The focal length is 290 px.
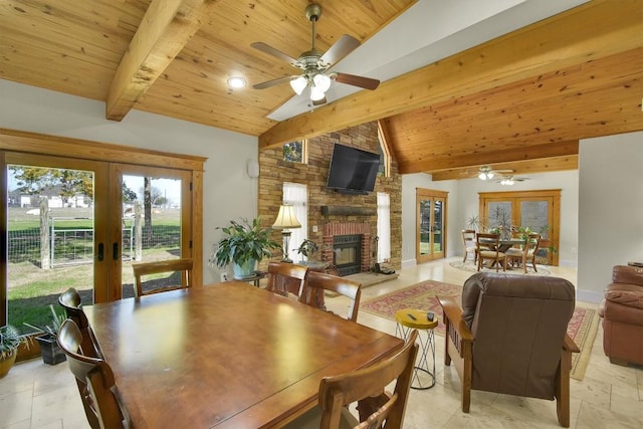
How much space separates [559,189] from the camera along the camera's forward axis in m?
7.82

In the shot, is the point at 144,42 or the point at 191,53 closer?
the point at 144,42

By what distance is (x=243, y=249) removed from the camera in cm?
350

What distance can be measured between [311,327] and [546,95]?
16.2ft

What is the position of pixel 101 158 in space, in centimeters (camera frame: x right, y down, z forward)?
(-230, -59, 306)

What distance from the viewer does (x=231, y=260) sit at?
11.6ft

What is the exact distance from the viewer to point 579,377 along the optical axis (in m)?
2.49

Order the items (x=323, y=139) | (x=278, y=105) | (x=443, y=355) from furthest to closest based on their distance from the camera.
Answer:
1. (x=323, y=139)
2. (x=278, y=105)
3. (x=443, y=355)

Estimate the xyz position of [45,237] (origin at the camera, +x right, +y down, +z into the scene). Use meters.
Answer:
(-2.71, 0.23, 2.87)

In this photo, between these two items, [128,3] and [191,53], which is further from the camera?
[191,53]

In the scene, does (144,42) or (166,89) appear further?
(166,89)

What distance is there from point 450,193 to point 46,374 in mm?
9624

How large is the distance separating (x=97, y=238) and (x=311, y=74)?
2.80 m

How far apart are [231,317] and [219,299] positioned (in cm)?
38

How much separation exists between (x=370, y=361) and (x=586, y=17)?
259 cm

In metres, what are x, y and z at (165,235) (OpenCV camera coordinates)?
(-1.93, 0.26, 3.59)

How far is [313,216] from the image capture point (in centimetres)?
532

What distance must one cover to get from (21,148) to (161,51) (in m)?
1.88

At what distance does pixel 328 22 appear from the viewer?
2.62 metres

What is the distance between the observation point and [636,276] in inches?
125

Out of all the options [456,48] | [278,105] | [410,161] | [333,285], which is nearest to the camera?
[333,285]

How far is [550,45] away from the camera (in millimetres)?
2080

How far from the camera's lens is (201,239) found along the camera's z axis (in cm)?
384
